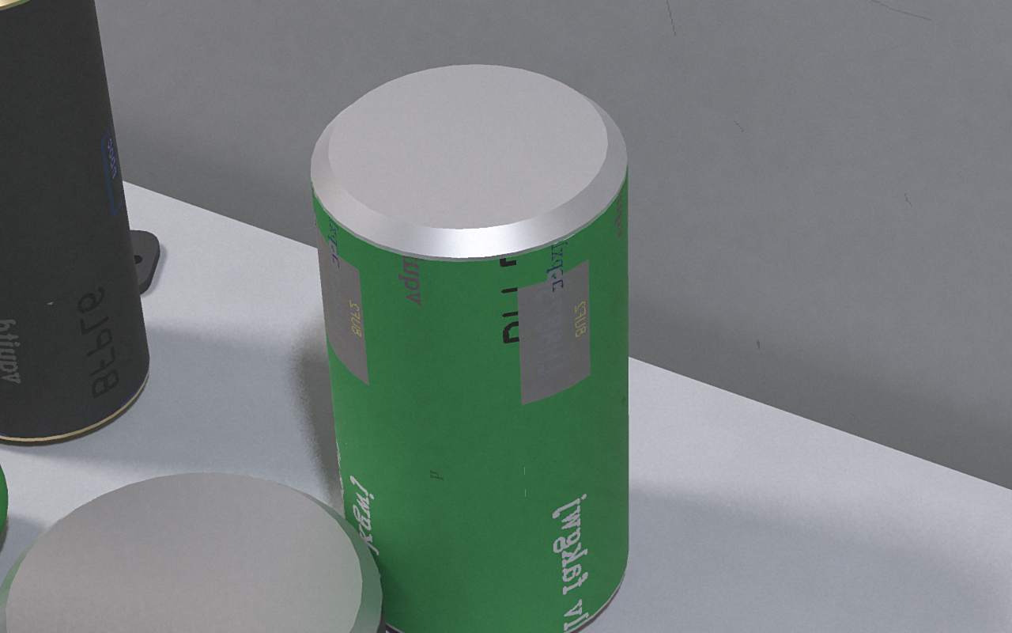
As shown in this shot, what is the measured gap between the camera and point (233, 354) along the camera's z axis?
0.687 m

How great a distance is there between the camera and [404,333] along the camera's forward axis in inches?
21.30

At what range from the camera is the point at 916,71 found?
1.979ft

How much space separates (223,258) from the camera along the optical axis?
71.8 centimetres

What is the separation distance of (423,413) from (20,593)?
98mm

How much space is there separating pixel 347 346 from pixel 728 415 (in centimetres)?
13.9

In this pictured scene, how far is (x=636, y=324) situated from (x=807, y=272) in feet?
0.196

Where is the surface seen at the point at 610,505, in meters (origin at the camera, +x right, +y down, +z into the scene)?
(0.023, 0.042, 0.590)

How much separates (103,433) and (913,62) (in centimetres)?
22.2

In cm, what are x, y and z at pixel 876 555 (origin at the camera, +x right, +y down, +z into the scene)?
(8.7, 5.6, 62.3)

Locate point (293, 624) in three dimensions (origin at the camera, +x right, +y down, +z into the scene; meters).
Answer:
(-0.045, 0.066, 0.563)

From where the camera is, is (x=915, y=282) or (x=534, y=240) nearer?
(x=534, y=240)

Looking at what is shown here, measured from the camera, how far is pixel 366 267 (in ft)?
1.758

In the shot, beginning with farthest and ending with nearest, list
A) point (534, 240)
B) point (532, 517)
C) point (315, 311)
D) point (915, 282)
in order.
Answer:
point (315, 311) → point (915, 282) → point (532, 517) → point (534, 240)

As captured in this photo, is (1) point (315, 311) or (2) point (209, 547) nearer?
(2) point (209, 547)

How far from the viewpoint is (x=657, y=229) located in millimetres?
674

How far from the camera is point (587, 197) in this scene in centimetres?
53.4

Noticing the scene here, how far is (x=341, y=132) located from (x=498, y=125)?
33 millimetres

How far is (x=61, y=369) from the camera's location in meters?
0.645

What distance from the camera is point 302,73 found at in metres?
0.709

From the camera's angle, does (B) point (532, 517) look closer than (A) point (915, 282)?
Yes

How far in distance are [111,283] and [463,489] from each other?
0.125 meters

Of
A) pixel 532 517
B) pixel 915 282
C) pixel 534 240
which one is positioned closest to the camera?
pixel 534 240
